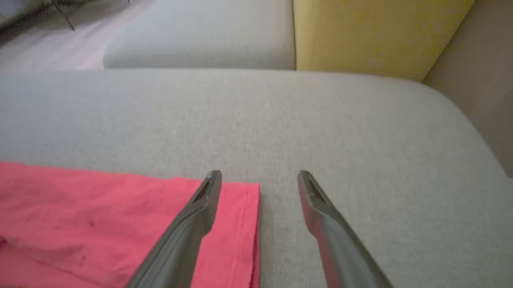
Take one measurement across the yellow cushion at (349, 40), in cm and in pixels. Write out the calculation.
Real span ≈ 31.9 cm
Endpoints: (295, 40), (448, 40)
Span in the image = 448 - 295 = 153 px
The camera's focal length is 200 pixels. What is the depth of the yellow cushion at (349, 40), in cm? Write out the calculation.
Depth = focal length × real span / span in the image = 200 × 31.9 / 153 = 41.7 cm
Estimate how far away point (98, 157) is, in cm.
25.4
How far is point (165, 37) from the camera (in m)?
0.543
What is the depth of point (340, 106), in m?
0.311
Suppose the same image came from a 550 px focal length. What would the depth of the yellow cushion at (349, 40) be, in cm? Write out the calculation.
Depth = focal length × real span / span in the image = 550 × 31.9 / 153 = 114.7 cm
